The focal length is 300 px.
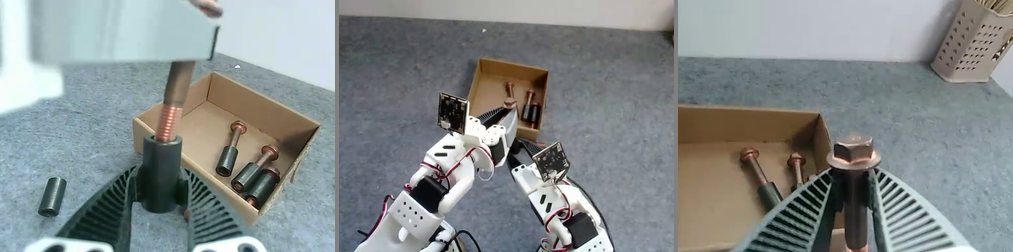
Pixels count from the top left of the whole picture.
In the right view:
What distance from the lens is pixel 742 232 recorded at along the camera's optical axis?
268mm

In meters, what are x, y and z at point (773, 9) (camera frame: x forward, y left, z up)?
(0.421, 0.100, 0.163)

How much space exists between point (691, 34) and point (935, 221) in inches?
16.52

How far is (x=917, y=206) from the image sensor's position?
9.9cm

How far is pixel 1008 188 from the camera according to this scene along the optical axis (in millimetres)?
417

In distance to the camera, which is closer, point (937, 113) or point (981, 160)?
point (981, 160)

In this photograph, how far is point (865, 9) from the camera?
467mm

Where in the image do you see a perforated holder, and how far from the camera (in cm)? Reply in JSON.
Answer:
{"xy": [982, 34], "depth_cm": 48.6}

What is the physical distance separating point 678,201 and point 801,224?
0.224 metres

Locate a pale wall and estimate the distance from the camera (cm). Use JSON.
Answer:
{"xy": [781, 12], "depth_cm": 42.8}

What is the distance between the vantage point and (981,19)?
18.28 inches

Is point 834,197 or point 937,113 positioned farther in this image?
point 937,113

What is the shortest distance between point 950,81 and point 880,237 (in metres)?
0.536

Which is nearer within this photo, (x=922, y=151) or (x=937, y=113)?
(x=922, y=151)

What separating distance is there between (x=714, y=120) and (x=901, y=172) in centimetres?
22.6

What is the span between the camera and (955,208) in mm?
362

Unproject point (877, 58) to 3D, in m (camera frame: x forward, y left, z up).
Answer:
(0.558, -0.060, 0.127)

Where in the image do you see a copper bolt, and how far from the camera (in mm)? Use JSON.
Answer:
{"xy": [854, 156], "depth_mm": 112}

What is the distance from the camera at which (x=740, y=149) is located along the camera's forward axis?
1.089 feet

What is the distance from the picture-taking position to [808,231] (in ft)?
0.306
